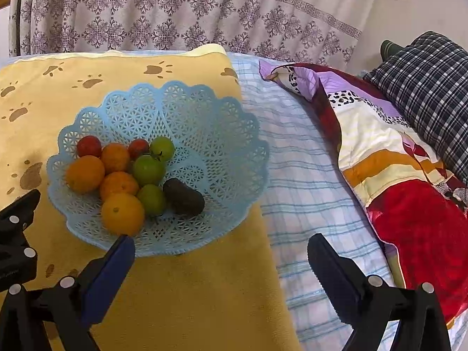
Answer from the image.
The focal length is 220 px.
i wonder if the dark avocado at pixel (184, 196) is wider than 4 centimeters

No

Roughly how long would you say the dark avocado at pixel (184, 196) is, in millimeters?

Somewhere around 40 millimeters.

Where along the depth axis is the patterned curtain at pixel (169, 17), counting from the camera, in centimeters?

Roughly 61.8 centimeters.

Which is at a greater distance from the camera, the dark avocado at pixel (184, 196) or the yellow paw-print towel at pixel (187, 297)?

The dark avocado, by depth.

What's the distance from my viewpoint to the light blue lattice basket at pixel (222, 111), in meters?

It's about 0.245 meters away.

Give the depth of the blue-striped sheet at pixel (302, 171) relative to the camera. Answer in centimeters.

That's 27.0 centimeters.

